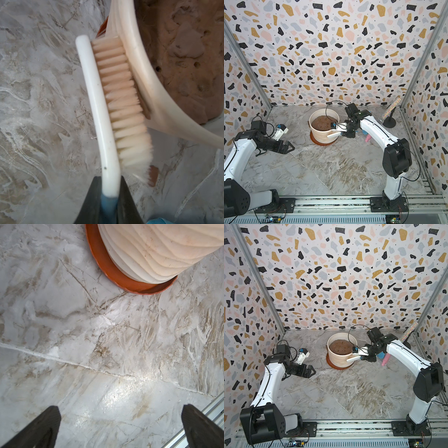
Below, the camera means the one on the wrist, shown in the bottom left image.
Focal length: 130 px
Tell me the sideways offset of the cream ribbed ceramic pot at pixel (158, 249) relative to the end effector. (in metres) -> 0.046 m right.
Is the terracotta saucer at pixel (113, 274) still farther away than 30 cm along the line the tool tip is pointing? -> No.
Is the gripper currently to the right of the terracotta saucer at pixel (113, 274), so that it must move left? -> Yes.
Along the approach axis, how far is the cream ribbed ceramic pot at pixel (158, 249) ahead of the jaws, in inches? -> 5.0 in.
